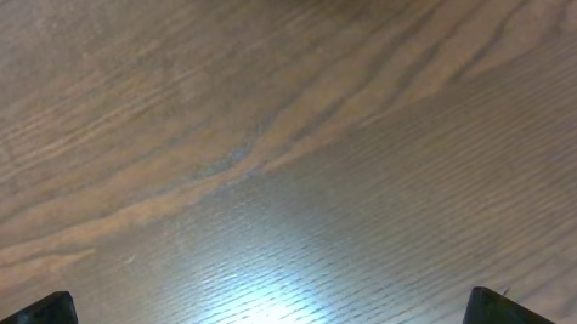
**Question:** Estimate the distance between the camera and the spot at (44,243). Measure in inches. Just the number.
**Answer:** 11

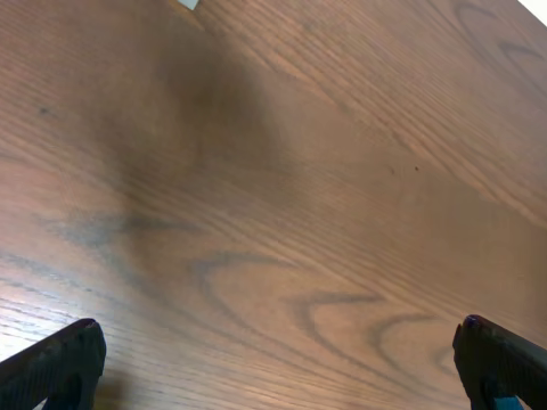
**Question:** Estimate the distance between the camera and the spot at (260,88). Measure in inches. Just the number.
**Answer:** 15

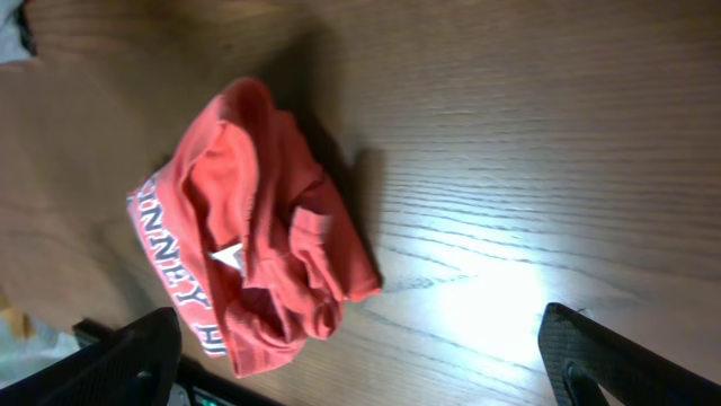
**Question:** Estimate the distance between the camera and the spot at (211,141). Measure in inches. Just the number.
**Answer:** 9

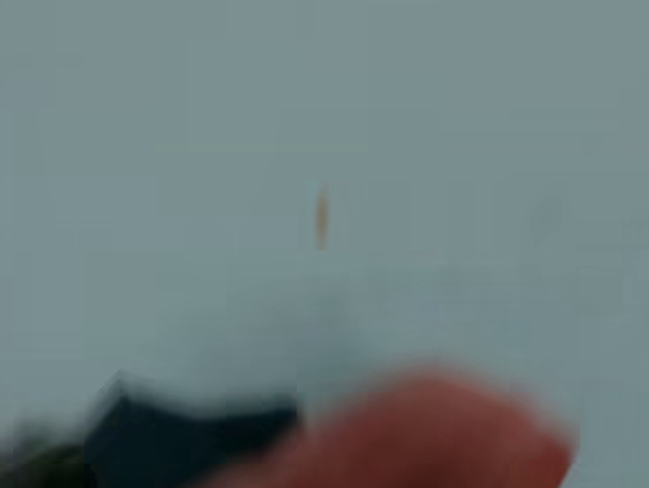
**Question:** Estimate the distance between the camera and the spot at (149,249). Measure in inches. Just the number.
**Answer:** 13

